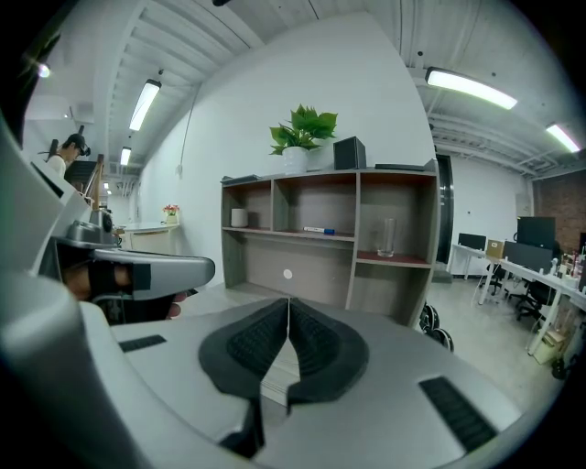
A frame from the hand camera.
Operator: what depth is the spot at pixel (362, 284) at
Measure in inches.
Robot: 20 inches or so.
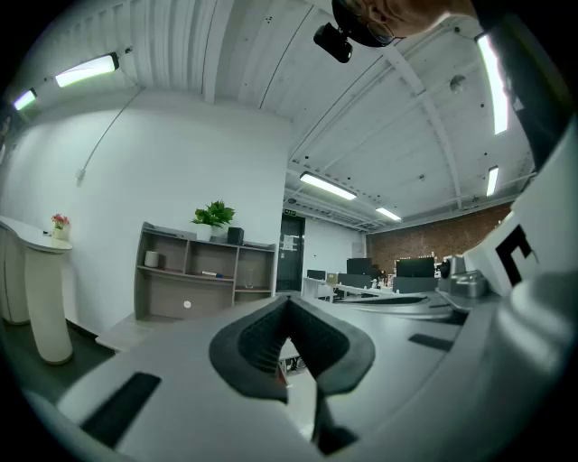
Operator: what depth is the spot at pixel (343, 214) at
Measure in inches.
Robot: 161 inches or so.
